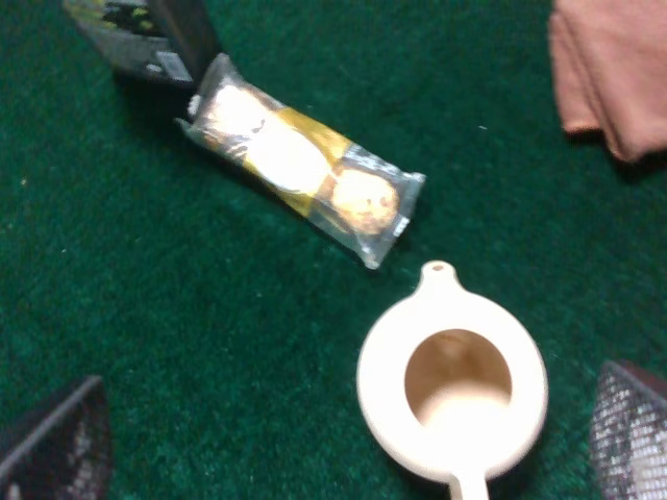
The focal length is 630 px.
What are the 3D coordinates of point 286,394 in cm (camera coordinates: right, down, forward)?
(-2.7, 7.7, 33.9)

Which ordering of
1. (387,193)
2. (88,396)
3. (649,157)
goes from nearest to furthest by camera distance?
(88,396)
(387,193)
(649,157)

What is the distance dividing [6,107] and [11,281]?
0.10m

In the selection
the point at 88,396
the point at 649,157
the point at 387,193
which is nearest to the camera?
the point at 88,396

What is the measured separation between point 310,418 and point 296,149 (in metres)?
0.14

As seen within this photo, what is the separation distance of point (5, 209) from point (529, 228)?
296 millimetres

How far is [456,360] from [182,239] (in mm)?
164

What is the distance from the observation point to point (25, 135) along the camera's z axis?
0.37 metres

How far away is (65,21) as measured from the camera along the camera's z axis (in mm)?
387

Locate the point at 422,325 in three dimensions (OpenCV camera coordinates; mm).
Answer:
(39, 34, 287)

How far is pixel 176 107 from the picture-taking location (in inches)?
14.71

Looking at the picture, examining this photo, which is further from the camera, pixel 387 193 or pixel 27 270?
pixel 27 270

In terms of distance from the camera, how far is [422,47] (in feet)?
1.23

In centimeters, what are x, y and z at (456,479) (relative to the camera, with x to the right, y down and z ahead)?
(5.2, 9.9, 27.6)

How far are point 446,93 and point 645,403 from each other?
29.5 cm

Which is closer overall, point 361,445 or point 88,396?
point 88,396

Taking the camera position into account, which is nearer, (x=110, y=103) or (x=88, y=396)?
(x=88, y=396)

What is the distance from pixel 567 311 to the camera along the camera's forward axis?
1.120ft

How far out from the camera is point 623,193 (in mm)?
353

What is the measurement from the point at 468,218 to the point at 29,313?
24.8 centimetres

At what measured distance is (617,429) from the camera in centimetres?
10.7

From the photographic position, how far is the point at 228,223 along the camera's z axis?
0.36 metres

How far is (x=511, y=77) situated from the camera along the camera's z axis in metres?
0.37
